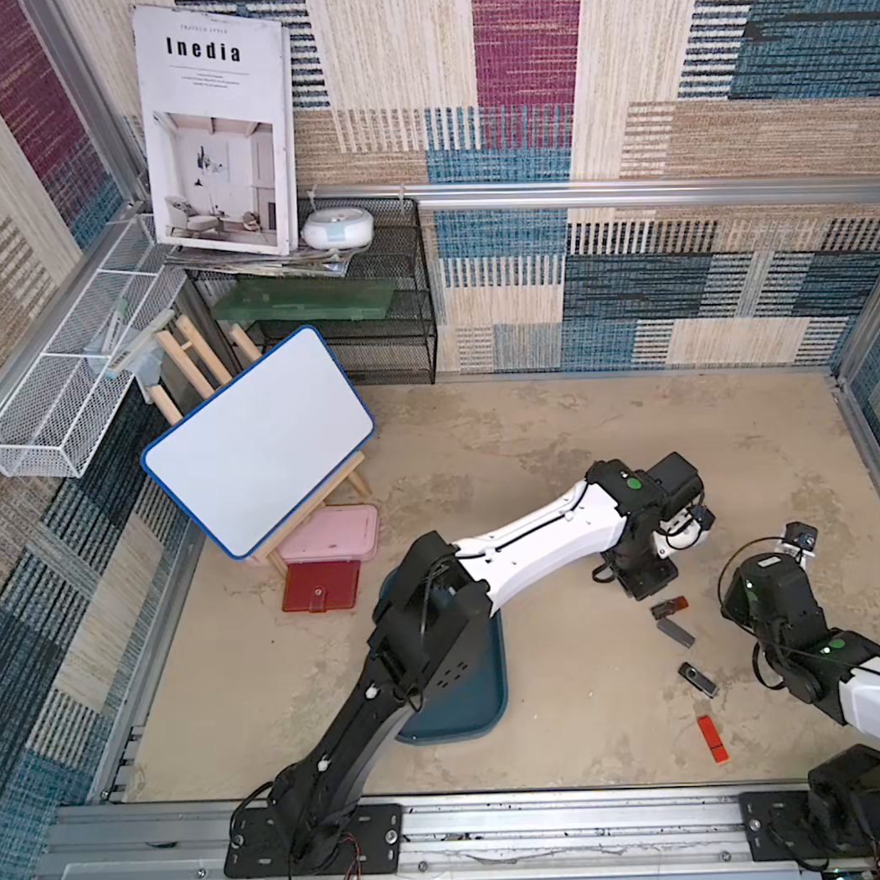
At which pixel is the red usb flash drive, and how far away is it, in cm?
(708, 733), 82.9 cm
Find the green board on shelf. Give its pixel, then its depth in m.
(247, 300), 1.011 m
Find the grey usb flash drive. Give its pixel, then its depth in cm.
(665, 625), 91.2 cm
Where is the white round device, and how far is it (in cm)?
(337, 228), 88.6 cm
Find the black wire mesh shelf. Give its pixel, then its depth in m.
(401, 351), 1.218 m
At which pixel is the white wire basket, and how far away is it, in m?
(51, 429), 0.709 m
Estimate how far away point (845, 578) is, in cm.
96.2
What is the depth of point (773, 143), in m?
0.928
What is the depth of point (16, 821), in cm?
71.4
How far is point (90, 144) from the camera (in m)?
0.859
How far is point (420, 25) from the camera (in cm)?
79.0
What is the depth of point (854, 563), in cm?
98.0
